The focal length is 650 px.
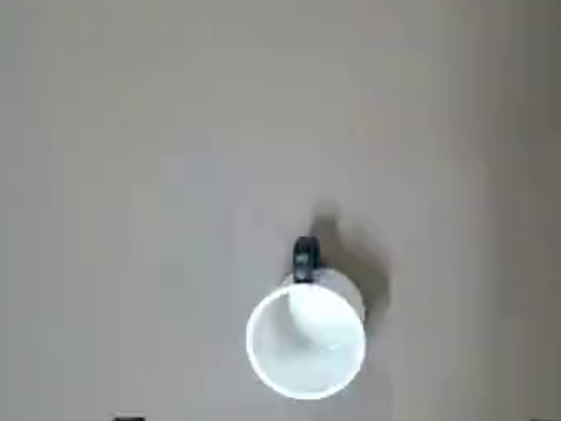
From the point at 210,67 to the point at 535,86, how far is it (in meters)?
0.28

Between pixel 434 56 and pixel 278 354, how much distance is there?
0.29m

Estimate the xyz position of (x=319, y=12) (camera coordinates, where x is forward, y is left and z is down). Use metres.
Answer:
(0.565, -0.034, -0.171)

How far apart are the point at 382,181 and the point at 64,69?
0.30 meters

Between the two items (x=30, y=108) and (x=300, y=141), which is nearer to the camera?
(x=300, y=141)

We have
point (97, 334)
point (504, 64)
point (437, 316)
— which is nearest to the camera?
point (504, 64)

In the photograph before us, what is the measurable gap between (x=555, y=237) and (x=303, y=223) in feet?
0.75

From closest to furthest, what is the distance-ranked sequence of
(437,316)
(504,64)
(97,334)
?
(504,64)
(437,316)
(97,334)

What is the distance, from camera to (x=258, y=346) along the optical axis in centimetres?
54.8

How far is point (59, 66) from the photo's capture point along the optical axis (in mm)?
611

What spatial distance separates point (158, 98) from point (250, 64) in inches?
3.47

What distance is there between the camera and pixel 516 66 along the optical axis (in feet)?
1.78

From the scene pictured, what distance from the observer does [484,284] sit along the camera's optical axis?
0.57 m

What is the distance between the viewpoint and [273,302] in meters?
0.59

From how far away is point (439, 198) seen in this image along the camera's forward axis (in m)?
0.57

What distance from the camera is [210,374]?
630 millimetres

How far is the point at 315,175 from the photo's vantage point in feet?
1.92

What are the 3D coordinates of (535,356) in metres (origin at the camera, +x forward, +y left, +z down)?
(0.574, -0.235, 0.135)

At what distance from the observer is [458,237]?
57.2 cm

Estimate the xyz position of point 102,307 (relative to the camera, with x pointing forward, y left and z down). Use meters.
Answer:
(0.637, 0.164, 0.091)

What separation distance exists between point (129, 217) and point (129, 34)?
16.3 cm

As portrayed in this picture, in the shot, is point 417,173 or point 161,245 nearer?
point 417,173
